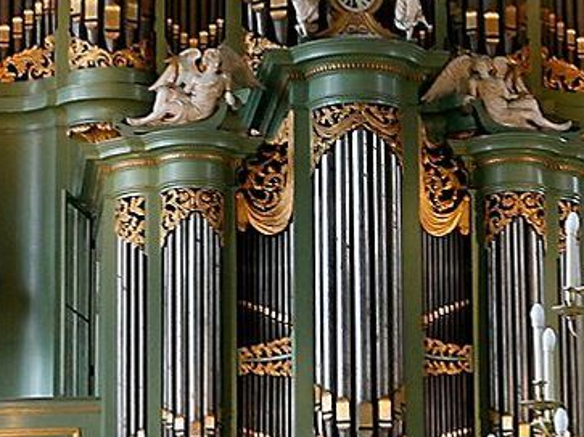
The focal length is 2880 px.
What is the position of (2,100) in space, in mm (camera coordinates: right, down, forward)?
(-1922, -785, 19125)

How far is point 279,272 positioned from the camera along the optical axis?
17503 millimetres

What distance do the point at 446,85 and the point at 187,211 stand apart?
71.6 inches

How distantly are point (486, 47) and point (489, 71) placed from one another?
88 cm

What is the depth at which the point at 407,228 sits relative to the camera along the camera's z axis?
17.5m

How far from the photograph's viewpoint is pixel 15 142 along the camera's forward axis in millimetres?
19061

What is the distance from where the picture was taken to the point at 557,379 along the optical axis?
17.6 metres

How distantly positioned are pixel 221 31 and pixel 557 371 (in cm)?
339

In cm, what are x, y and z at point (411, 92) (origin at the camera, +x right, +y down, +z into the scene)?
(73, -78, 1768)

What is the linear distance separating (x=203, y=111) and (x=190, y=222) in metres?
0.75

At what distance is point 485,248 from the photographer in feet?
57.8

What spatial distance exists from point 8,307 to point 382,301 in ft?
9.43

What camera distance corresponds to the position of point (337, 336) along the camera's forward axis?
56.6 ft

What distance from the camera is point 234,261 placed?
690 inches

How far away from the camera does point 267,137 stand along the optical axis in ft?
58.7

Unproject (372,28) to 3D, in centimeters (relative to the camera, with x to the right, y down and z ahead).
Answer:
(50, -119, 1801)

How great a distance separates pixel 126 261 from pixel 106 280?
0.71 feet

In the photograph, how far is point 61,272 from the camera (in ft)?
61.6
